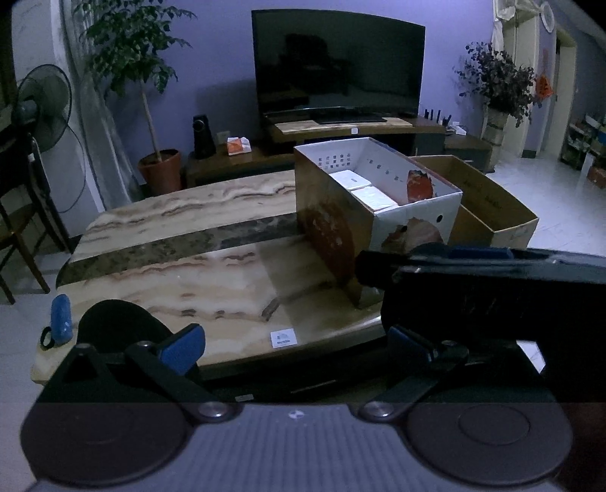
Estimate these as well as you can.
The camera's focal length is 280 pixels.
1. What distance is the potted plant at x=155, y=167 from the camera at? Report lengths in m. Reply in plain English.
1.32 m or so.
2. Could you estimate how far the marble table at x=212, y=280 is from the camera? Report lengths in m. Reply in plain English.
Estimated at 0.61 m.
3. Checking: how far is the white carton at x=413, y=220 from my camera right now? Report lengths in m. Reply in plain English.
Close to 0.43 m.
